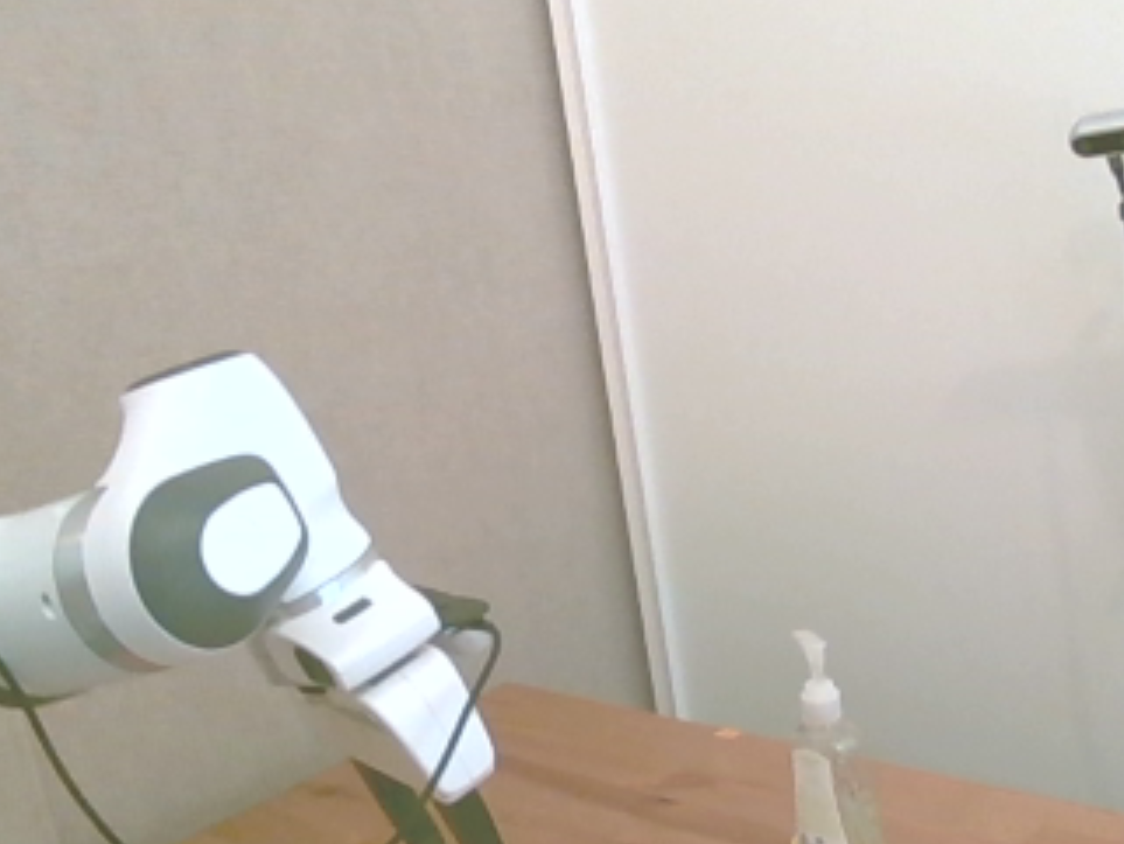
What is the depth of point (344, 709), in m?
0.798
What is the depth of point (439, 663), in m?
0.730
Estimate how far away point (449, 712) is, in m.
0.727
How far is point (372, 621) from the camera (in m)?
0.725
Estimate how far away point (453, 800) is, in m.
0.771
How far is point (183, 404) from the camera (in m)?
0.693
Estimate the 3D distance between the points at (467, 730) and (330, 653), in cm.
8.1
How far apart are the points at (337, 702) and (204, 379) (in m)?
0.206
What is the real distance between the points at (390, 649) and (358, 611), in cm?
3.3
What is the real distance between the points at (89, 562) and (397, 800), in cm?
28.4
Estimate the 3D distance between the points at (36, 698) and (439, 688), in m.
0.204
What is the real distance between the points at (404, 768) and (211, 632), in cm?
15.1
